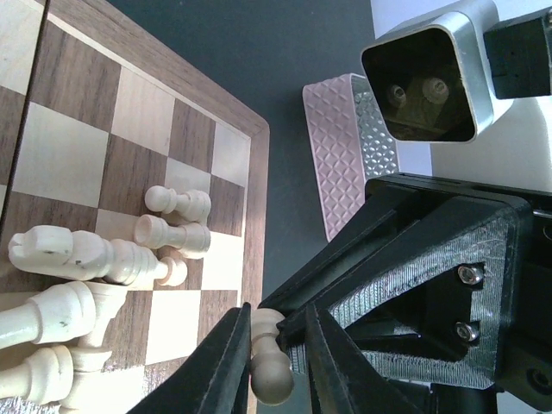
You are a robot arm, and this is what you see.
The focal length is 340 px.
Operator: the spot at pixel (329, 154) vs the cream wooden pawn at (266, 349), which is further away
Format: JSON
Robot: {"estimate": "spot at pixel (329, 154)"}
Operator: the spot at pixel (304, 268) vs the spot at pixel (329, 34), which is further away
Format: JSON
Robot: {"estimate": "spot at pixel (329, 34)"}
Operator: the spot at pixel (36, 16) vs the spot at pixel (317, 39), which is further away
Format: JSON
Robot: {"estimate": "spot at pixel (317, 39)"}
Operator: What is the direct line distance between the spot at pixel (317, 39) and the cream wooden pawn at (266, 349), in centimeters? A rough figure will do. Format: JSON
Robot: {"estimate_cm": 38}
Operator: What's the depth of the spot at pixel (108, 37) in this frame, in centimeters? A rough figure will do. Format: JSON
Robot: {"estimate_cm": 14}
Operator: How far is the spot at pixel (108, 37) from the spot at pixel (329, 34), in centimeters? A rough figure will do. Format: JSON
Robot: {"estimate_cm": 35}
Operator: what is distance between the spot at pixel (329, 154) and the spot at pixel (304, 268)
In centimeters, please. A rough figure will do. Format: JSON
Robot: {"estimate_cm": 24}
